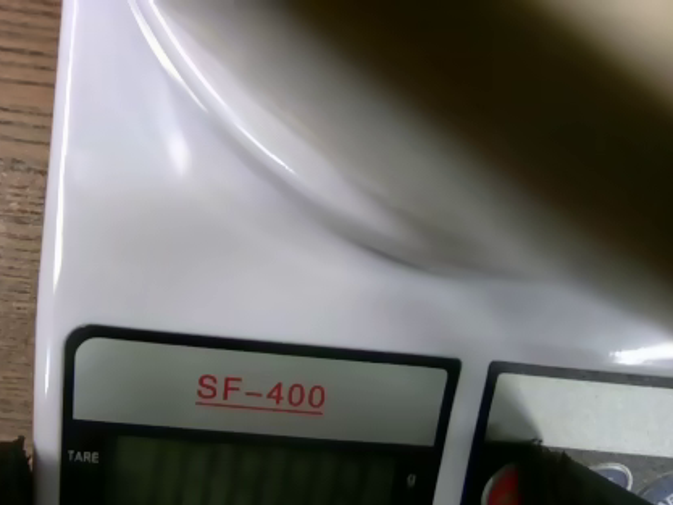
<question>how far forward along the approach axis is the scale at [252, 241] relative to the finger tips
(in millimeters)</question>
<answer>about 11 millimeters</answer>
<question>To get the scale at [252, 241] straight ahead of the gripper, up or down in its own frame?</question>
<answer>up</answer>
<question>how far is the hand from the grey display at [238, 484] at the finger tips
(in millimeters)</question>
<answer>about 8 millimeters</answer>
